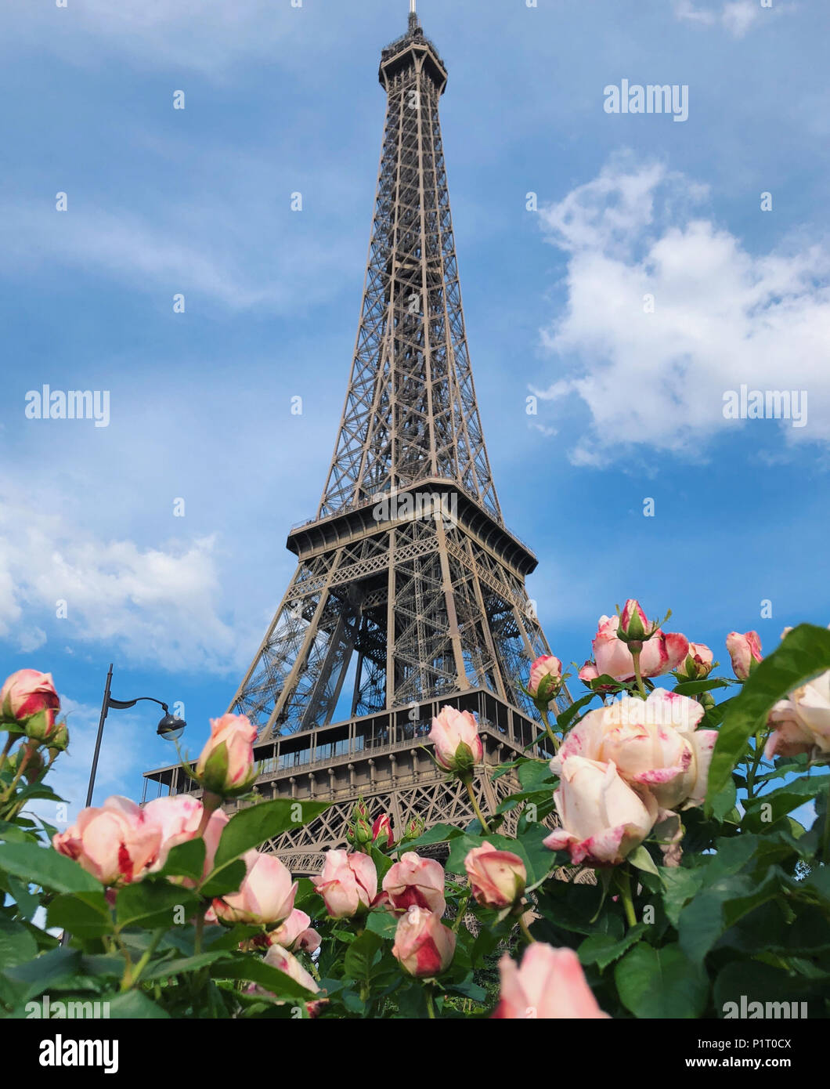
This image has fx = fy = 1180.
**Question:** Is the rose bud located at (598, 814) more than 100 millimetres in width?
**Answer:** no

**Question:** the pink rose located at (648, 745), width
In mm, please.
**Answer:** 74 millimetres

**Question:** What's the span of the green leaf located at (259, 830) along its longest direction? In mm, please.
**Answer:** 73 millimetres

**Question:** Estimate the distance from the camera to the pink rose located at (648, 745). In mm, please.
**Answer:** 611 millimetres

